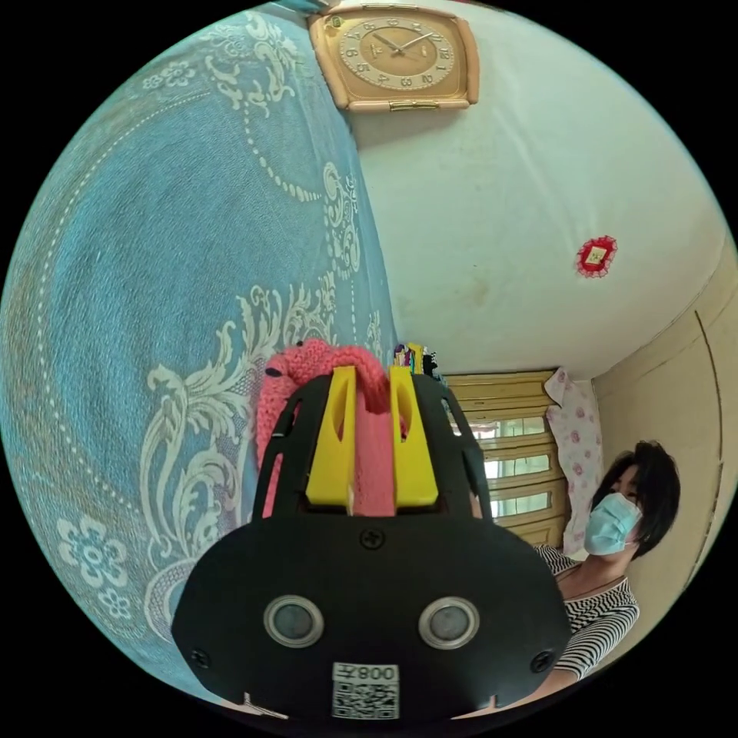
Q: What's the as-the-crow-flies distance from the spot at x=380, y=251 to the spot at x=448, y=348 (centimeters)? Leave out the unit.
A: 109.8
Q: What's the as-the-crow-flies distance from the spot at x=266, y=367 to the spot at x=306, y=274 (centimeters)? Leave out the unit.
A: 14.4
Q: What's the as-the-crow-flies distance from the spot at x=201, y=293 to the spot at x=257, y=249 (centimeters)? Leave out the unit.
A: 7.8
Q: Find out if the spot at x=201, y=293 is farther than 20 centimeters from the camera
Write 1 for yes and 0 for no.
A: 0
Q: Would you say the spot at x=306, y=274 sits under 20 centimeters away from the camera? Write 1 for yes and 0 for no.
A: 0
